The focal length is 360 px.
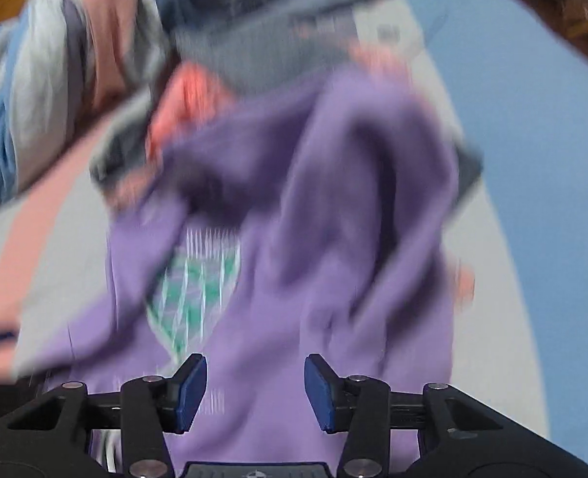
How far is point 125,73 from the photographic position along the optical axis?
62.8 centimetres

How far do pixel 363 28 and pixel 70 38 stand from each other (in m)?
0.543

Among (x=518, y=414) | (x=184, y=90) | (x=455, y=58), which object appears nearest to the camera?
(x=518, y=414)

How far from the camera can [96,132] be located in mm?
628

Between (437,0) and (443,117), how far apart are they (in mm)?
415

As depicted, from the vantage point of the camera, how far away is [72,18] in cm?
48.1

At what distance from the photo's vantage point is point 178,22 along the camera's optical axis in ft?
1.986

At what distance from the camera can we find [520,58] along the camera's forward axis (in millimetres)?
434

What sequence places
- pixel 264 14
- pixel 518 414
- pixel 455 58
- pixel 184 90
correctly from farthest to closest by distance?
1. pixel 264 14
2. pixel 455 58
3. pixel 184 90
4. pixel 518 414

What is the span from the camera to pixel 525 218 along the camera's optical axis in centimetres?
30.6

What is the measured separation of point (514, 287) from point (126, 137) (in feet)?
1.639

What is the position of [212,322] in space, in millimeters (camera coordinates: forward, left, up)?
(322, 76, -78)

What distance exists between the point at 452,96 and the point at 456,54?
12.1 centimetres

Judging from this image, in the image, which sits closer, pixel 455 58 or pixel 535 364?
pixel 535 364

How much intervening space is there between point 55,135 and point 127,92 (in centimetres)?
18.2

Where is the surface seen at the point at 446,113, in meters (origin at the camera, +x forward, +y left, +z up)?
(0.403, -0.193, 0.160)

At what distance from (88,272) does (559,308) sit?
0.543 meters

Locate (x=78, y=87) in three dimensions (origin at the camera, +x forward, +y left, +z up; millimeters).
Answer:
(571, 415, 317)

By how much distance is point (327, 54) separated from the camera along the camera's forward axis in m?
0.323

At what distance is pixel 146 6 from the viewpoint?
1.820 ft

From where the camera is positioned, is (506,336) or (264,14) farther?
(264,14)

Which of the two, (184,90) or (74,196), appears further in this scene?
(74,196)

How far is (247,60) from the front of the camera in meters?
0.324
